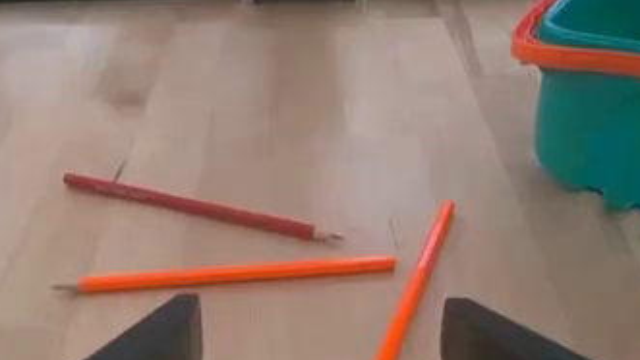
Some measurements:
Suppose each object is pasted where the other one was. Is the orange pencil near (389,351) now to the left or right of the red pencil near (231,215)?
left
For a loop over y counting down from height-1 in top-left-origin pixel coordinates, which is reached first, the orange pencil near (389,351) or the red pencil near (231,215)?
the orange pencil
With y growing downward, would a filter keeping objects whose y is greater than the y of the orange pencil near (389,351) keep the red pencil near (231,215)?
no
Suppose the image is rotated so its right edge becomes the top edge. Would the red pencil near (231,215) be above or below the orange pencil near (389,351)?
below
